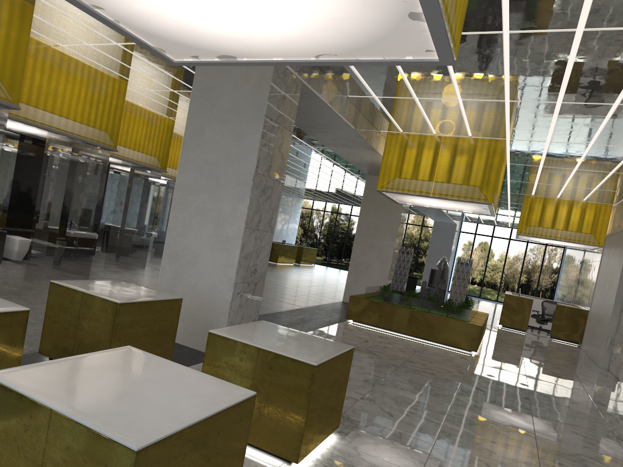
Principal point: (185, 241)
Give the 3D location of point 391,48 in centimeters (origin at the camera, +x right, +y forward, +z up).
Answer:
(180, 451, 168)

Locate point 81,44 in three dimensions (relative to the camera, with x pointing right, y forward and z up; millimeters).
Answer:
(-2422, 12161, 4624)

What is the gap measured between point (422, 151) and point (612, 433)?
8416 mm

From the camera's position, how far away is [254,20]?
4.44 metres

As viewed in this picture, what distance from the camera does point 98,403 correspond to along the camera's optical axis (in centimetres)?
323

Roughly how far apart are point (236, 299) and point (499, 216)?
1213 inches

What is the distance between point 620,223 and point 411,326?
10768 millimetres

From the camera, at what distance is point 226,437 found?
145 inches

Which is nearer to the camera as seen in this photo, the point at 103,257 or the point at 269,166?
the point at 269,166

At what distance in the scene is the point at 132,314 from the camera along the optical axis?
6.92m

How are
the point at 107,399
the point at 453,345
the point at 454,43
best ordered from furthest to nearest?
the point at 453,345 → the point at 454,43 → the point at 107,399

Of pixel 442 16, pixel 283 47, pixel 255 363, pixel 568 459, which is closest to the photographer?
pixel 442 16

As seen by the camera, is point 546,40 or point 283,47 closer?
point 283,47

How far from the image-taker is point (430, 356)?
13005 millimetres

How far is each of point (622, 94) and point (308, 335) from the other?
7865mm

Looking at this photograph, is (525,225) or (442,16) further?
(525,225)

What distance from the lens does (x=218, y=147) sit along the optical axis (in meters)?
9.52

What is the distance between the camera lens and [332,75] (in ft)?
36.5

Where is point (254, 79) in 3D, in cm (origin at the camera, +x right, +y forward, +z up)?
(124, 920, 286)

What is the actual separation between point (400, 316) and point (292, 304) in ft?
12.3

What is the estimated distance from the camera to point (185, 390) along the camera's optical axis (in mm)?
3758

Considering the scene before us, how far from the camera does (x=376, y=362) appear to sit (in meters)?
11.2

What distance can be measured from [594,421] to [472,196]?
655cm
